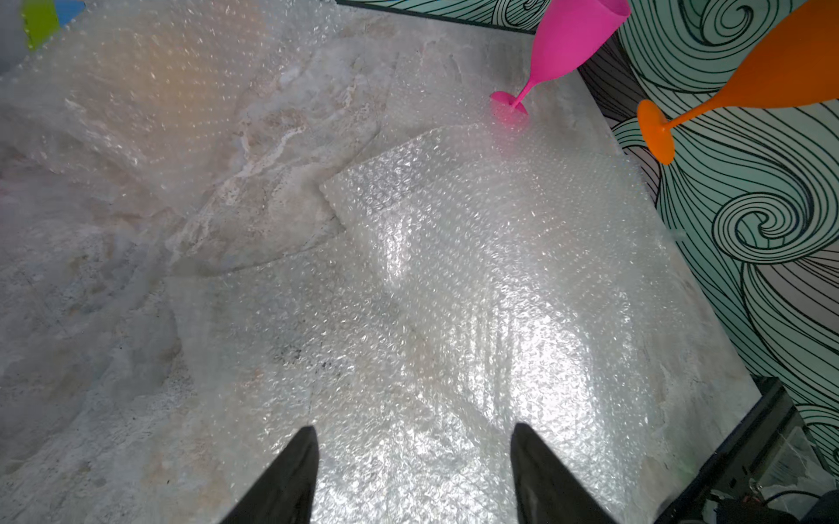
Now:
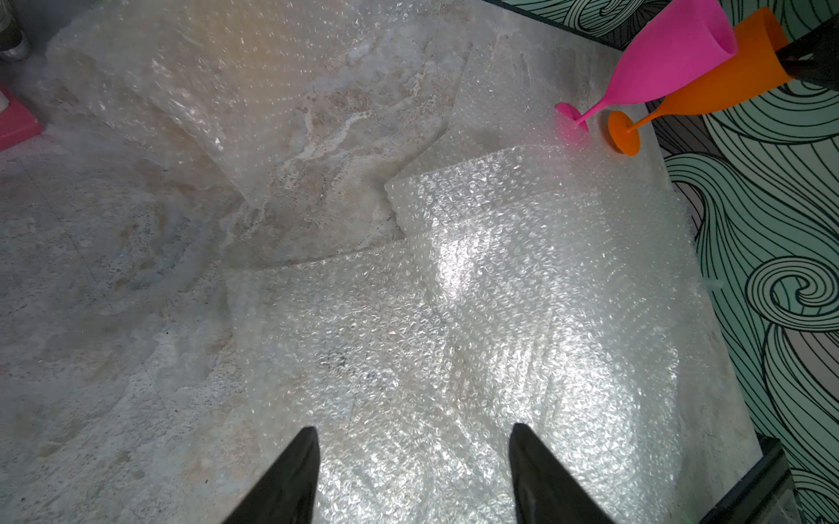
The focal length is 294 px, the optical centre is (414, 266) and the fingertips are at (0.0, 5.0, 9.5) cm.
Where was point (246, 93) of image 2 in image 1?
[163, 118]
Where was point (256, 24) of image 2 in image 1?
[167, 60]
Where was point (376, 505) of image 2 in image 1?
[343, 487]
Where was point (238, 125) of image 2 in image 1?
[158, 147]
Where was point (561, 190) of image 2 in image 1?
[480, 161]
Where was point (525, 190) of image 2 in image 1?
[447, 166]
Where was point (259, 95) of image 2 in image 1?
[178, 120]
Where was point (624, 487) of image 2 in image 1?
[587, 431]
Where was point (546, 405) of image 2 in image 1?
[499, 363]
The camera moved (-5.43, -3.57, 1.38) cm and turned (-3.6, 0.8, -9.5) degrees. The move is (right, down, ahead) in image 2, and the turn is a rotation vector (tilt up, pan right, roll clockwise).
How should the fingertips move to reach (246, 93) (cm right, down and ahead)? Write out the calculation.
Same point in image 1: (163, 118)
Lens distortion: small
Corrected for the turn = (163, 118) rotated by (3.6, -0.8, 9.5) degrees = (177, 50)
Parallax in x = 177 - 246 = -69 px
Pixels from centre = 177 - 414 = -237 px
Depth = (focal length × move right - pixels from centre × move ahead) / parallax = (294 × (-5.43) - (-237) × 1.38) / (-69) = (-1596.42 - (-327.06)) / (-69) = -1269.36 / (-69) = 18.4 cm
Right of the camera ≈ -10.5 cm
Down from the camera ≈ -10.2 cm
From the fingertips = (right, down, depth) - fingertips = (-10.5, -10.2, 18.4) - (0.0, 5.0, 9.5) = (-10.5, -15.2, 8.9) cm
If I closed now, would that point be between the fingertips? no
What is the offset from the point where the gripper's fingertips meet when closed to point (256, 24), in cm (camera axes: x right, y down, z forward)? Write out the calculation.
Same point in image 1: (167, 60)
Lens distortion: small
Corrected for the turn = (167, 60) rotated by (3.6, -0.8, 9.5) degrees = (188, -13)
Parallax in x = 188 - 256 = -68 px
Pixels from centre = 188 - 414 = -226 px
Depth = (focal length × move right - pixels from centre × move ahead) / parallax = (294 × (-5.43) - (-226) × 1.38) / (-68) = (-1596.42 - (-311.88)) / (-68) = -1284.54 / (-68) = 18.9 cm
Right of the camera ≈ -10.1 cm
Down from the camera ≈ -14.6 cm
From the fingertips = (right, down, depth) - fingertips = (-10.1, -14.6, 18.9) - (0.0, 5.0, 9.5) = (-10.1, -19.6, 9.4) cm
If I closed now, would that point be between the fingertips? no
